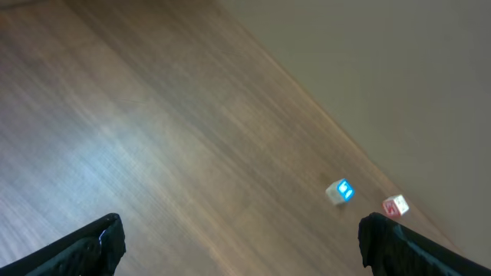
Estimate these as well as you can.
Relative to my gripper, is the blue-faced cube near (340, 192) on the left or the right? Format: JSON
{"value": "right"}
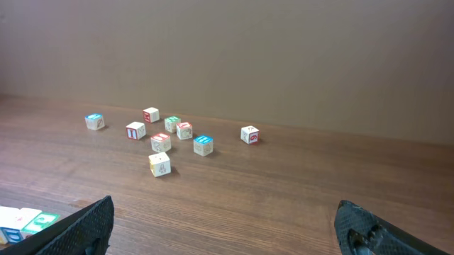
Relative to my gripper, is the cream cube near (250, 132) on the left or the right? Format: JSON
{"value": "right"}
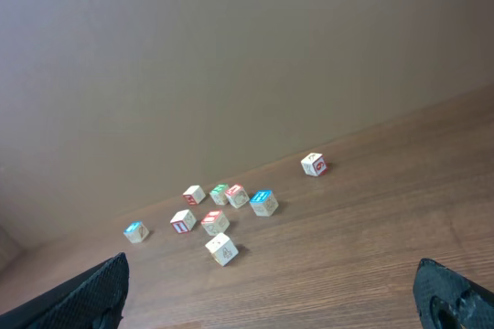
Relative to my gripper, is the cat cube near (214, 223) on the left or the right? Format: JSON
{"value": "left"}
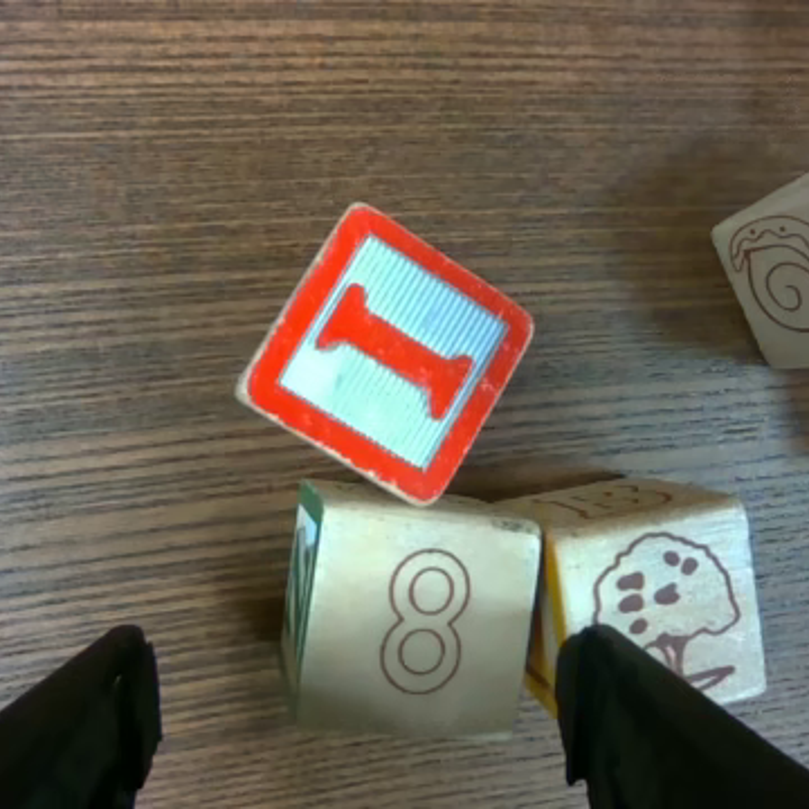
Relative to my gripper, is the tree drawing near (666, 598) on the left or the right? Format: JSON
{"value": "right"}
